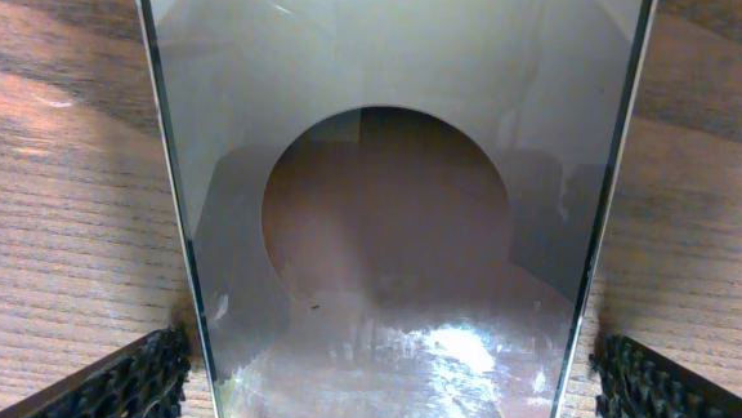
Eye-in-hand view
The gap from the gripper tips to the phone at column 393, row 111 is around 55 millimetres.
